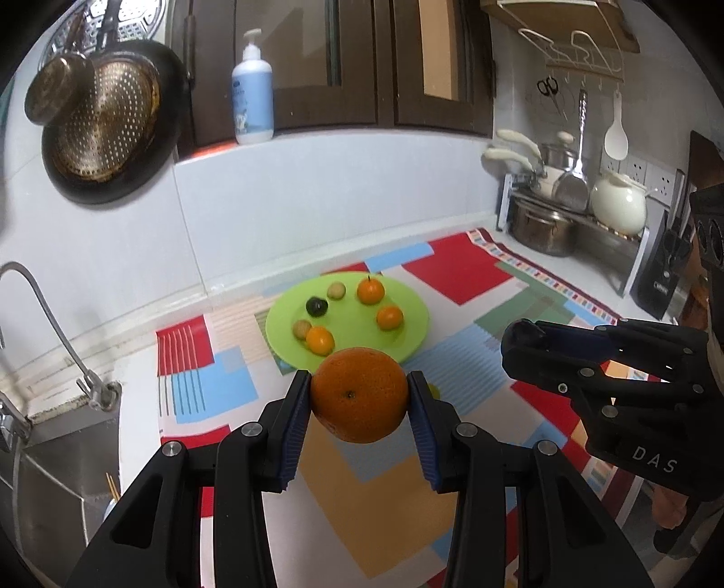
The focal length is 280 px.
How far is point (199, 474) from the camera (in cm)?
6.1
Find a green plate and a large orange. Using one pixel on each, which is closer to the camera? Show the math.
Green plate: pixel (350, 321), depth ≈ 38.4 cm
Large orange: pixel (360, 392), depth ≈ 9.5 cm
Compare the depths: 9.5 < 38.4
Closer: large orange
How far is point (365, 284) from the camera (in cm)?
40.1
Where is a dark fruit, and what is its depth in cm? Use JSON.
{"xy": [317, 307], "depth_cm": 38.1}
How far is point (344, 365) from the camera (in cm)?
10.3
